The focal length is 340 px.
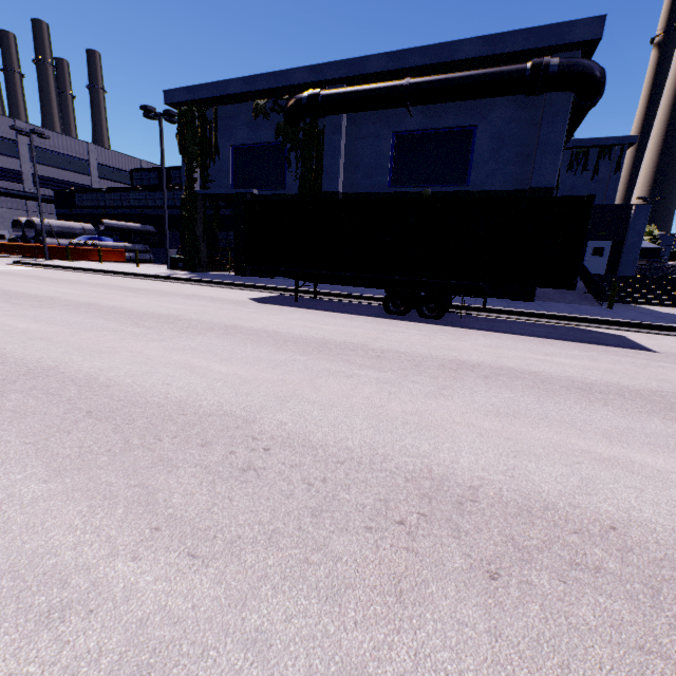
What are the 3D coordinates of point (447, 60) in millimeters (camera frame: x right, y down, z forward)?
(4680, -11869, 14469)

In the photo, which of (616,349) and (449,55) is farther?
(449,55)

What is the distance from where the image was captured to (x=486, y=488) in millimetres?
2600

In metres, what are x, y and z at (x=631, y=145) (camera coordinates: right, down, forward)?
(30.89, -20.32, 35.62)

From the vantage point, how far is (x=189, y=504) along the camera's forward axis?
2.25 m

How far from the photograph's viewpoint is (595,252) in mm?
25750

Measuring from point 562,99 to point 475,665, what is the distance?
18630 mm

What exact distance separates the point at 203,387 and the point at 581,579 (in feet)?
12.8

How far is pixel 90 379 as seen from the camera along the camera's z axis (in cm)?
424

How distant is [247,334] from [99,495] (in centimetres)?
501

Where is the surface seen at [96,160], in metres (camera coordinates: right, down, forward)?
(-33.87, -24.98, 47.44)

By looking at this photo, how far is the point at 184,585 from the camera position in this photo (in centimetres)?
171

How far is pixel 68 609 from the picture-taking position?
1.56 metres

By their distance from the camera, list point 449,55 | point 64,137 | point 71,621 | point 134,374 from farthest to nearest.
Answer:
point 64,137, point 449,55, point 134,374, point 71,621

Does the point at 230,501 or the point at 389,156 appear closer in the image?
the point at 230,501

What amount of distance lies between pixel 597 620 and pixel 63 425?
13.6ft

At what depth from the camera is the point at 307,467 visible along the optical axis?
2.73m

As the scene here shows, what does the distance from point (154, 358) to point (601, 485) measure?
220 inches

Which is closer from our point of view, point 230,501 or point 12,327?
point 230,501

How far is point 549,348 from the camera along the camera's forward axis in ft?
24.8

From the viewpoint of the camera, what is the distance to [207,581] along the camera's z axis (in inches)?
68.3

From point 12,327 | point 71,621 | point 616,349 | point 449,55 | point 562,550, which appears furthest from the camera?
point 449,55

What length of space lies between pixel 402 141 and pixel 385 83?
2.61 meters
